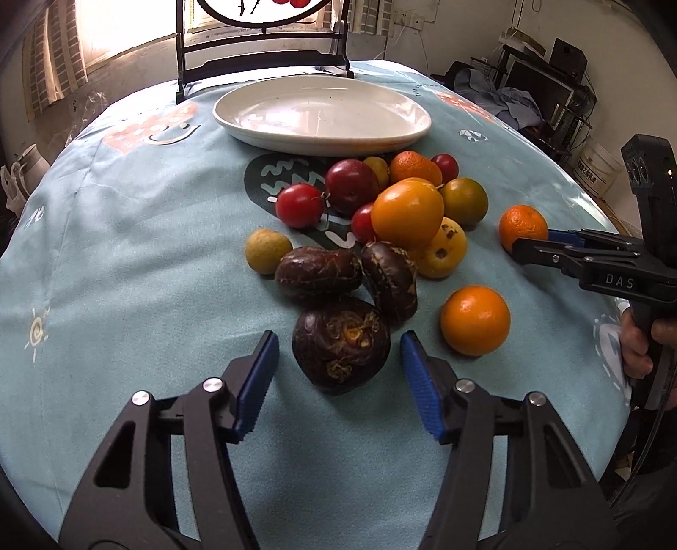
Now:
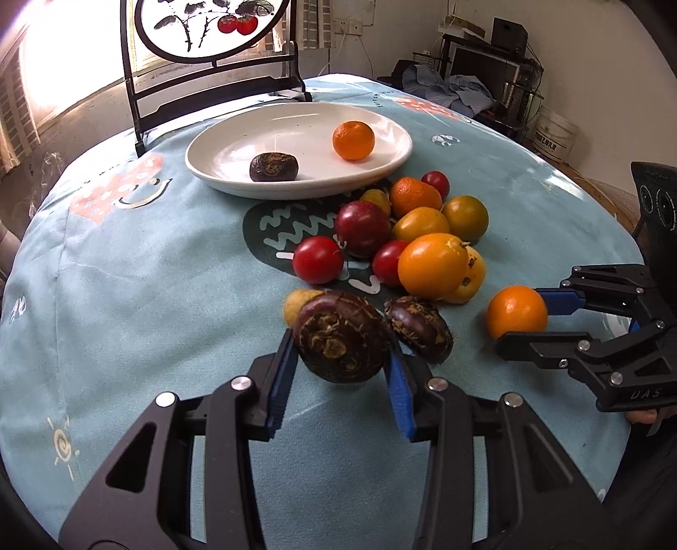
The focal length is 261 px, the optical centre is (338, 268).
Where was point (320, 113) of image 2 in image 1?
[352, 89]
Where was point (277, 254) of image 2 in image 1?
[269, 198]
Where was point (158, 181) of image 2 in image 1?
[188, 126]
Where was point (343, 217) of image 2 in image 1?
[333, 171]
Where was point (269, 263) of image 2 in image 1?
[259, 204]
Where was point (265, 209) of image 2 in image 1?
[271, 159]
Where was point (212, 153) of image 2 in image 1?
[240, 107]
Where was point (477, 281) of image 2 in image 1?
[455, 257]
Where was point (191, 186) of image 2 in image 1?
[215, 133]
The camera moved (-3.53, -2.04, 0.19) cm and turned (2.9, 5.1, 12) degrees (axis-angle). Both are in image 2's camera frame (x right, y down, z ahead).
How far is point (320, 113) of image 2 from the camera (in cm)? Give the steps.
Same point in image 1: (352, 89)
Lens distortion: too large to triangulate
Depth by eye ≈ 34.3 cm
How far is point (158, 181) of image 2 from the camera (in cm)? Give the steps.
Same point in image 1: (188, 126)
Lens distortion: too large to triangulate
Depth by eye ≈ 24.6 cm
